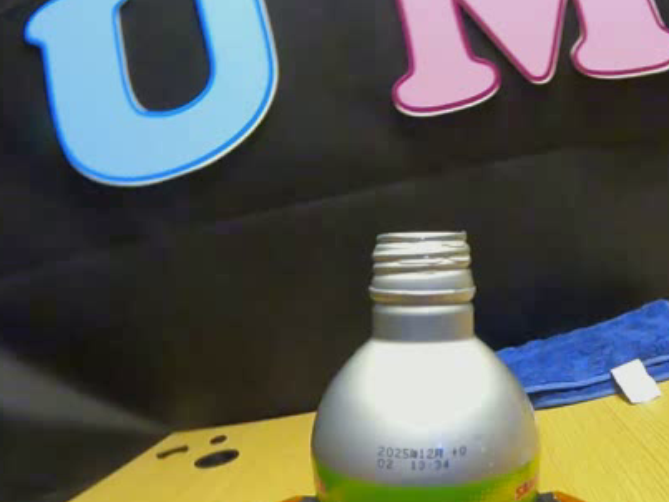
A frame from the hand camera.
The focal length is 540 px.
Camera-to-spot at <478, 406> range, in centimeters? Round it.
Roughly 11 cm
Work out how far the spot at <292, 379> is from the camera's viewpoint. [centimeters] Round it.
Roughly 62 cm
Estimate the camera's range to the spot at <407, 323>. [centimeters] Round it.
Roughly 12 cm
